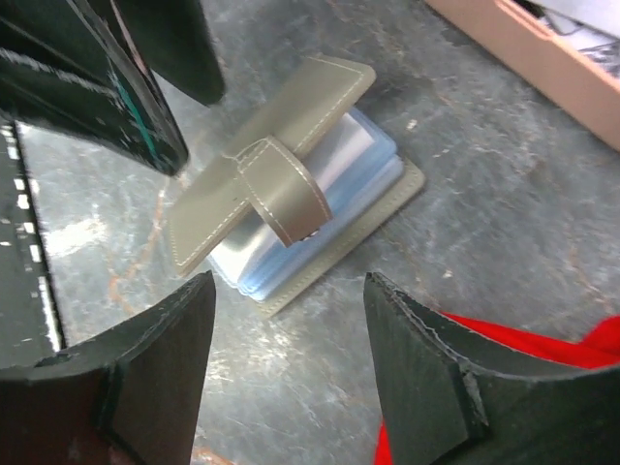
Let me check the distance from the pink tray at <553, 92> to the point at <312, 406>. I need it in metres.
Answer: about 0.178 metres
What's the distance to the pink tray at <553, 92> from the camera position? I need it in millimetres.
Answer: about 175 millimetres
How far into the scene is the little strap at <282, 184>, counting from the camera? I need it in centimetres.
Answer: about 13.9 centimetres
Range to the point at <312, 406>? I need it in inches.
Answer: about 8.2 inches
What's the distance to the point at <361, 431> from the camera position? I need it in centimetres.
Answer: about 20.2 centimetres
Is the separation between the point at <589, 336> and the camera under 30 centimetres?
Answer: yes
